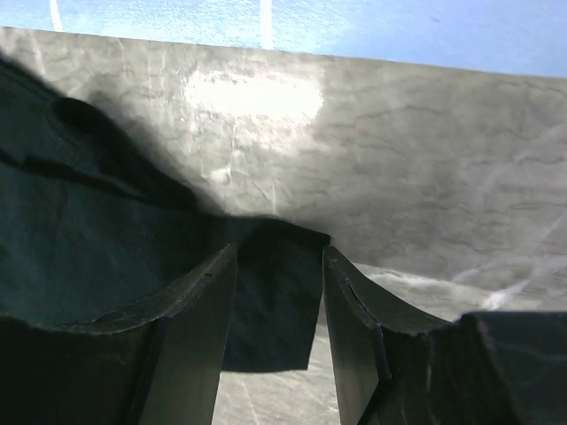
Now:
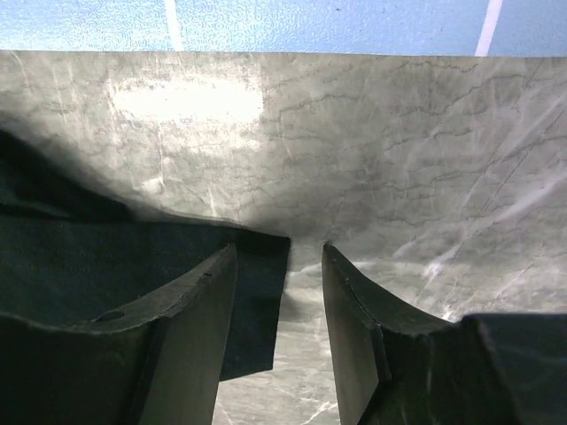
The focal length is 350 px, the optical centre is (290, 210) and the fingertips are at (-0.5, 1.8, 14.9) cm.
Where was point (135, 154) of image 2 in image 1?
[209, 143]
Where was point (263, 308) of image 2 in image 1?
[303, 308]
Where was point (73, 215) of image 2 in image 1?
[144, 194]
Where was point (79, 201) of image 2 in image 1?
[152, 181]
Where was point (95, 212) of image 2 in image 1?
[164, 193]
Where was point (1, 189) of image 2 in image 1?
[88, 162]
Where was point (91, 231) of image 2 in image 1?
[156, 213]
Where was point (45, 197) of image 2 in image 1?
[124, 172]
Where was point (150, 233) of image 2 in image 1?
[210, 220]
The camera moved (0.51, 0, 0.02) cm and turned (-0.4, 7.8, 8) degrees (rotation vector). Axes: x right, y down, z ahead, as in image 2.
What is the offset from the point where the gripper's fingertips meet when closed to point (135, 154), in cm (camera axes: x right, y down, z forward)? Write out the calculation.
Match in image 1: (209, 143)
Lens distortion: small
Corrected for the turn = (209, 143) rotated by (0.4, -7.8, -8) degrees = (148, 153)
Shift in x = 148 − 135 = 13 px
Pixels from centre = 148 − 290 = -142 px
Depth = (focal length × move right − pixels from centre × move ahead) / shift = (350 × 0.51 − (-142) × 0.02) / 13 = (178.5 − (-2.84)) / 13 = 181.34 / 13 = 13.9 cm
Right of the camera = (x − centre x) × depth / focal length = (135 − 290) × 13.9 / 350 = -6.2 cm
Down from the camera = (y − centre y) × depth / focal length = (154 − 210) × 13.9 / 350 = -2.2 cm
From the fingertips = (right, down, depth) − fingertips = (-6.2, -2.2, 13.9) − (-0.5, 1.8, 14.9) = (-5.7, -4.0, -1.0) cm
Between the fingers? no
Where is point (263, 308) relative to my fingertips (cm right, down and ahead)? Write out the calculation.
Match in image 1: (303, 308)
Lens distortion: small
Corrected for the turn = (303, 308) rotated by (0.4, -7.8, -8) degrees = (269, 306)
Shift in x = 269 − 263 = 6 px, too small to triangulate
Depth by eye ≈ 16.6 cm
Right of the camera = (x − centre x) × depth / focal length = (263 − 290) × 16.6 / 350 = -1.3 cm
Down from the camera = (y − centre y) × depth / focal length = (308 − 210) × 16.6 / 350 = 4.6 cm
From the fingertips = (right, down, depth) − fingertips = (-1.3, 4.6, 16.6) − (-0.5, 1.8, 14.9) = (-0.8, 2.8, 1.7) cm
Between the fingers? no
